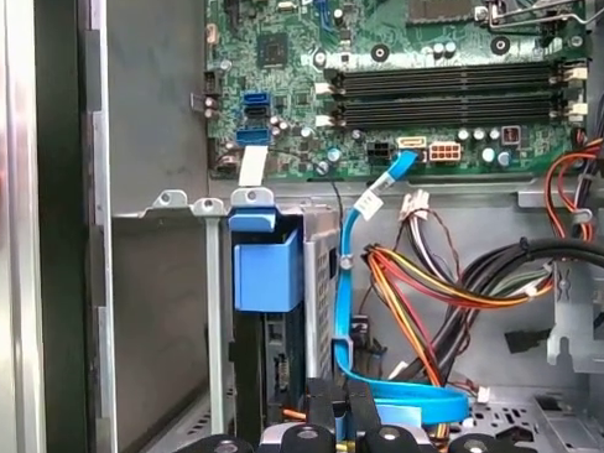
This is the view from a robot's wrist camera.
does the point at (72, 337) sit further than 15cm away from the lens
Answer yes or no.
yes
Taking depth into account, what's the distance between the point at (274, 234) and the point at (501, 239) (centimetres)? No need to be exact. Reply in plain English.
They're about 18cm apart.
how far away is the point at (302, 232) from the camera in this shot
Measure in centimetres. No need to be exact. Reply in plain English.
It's roughly 20cm from the lens.
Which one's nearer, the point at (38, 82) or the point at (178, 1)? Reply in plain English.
It looks like the point at (38, 82) is nearer.
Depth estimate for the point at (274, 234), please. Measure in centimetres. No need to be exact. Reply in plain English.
The camera is 19cm from the point at (274, 234).
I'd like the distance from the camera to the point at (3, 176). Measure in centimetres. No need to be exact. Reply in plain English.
About 40cm.
